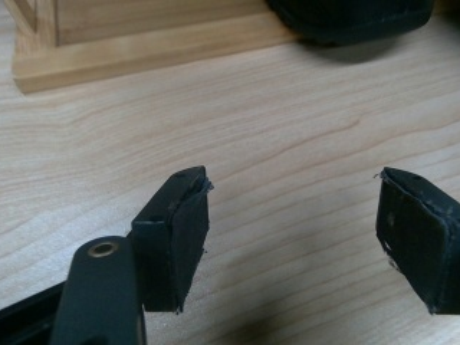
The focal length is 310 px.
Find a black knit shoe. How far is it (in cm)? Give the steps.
Pixel: (338, 22)
Endpoints: (285, 22), (426, 22)
Apparent span = 426 - 285 = 141 px
Physical span ≈ 7.9 cm
Depth = focal length * physical span / apparent span = 310 * 7.9 / 141 = 17.4 cm
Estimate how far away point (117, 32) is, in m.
0.19
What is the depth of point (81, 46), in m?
0.17
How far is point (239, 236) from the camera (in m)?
0.13
